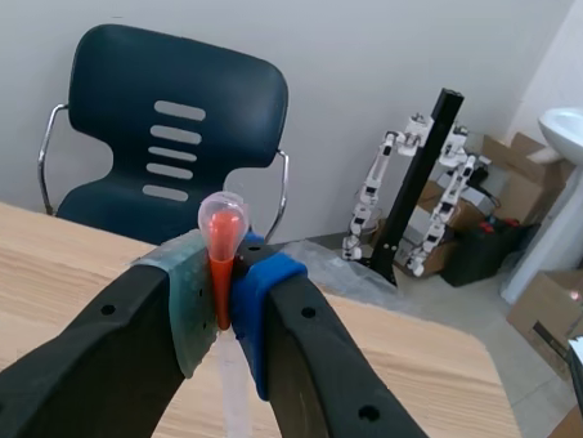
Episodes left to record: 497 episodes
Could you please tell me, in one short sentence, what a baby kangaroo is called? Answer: A baby kangaroo is called a joey.
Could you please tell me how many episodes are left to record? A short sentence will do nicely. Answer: There are 497 episodes left to record.
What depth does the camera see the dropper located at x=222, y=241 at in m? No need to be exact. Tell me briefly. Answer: Roughly 0.1 metres from the viewpoint.
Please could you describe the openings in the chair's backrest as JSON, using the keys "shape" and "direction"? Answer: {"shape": "rounded slots", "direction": "horizontal"}
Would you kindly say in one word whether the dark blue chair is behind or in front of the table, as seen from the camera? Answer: Behind
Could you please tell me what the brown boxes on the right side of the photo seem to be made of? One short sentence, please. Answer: The brown boxes seem to be made of cardboard.
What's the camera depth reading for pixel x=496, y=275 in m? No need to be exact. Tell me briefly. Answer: About 2.3 metres.
